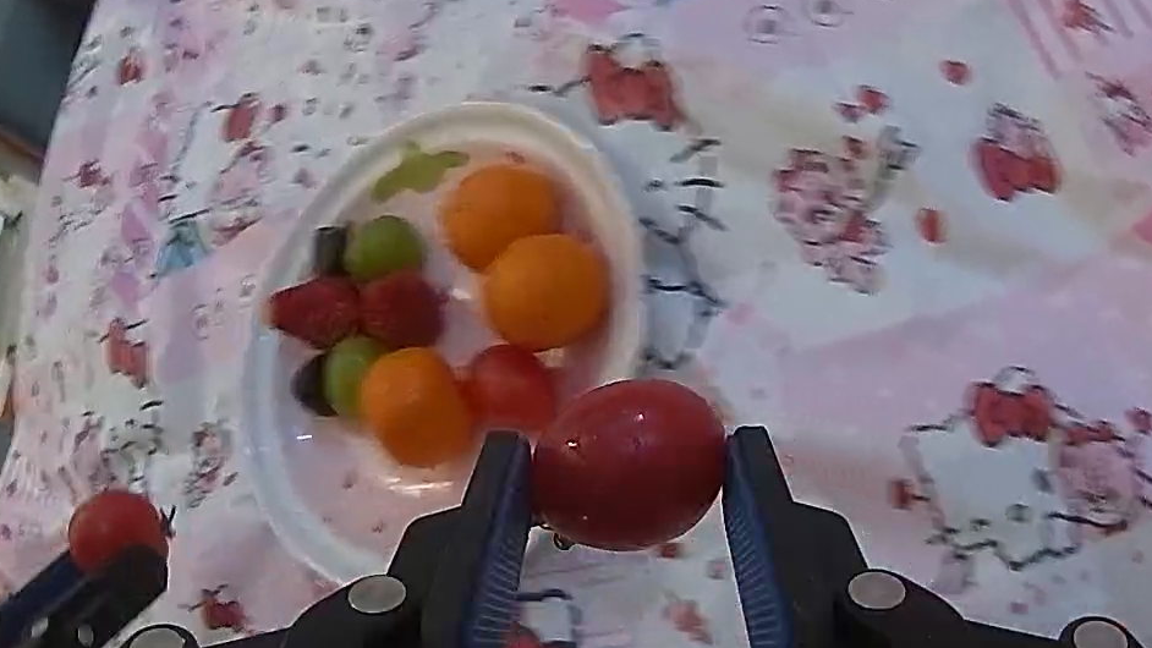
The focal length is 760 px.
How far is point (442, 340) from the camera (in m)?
0.299
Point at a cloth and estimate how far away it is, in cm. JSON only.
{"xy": [1122, 122], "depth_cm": 18.6}
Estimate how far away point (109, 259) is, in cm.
39.3
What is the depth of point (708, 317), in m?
0.242
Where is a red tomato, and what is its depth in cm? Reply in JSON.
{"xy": [632, 460], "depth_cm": 11.7}
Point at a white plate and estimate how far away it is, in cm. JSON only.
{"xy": [334, 498], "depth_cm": 28.4}
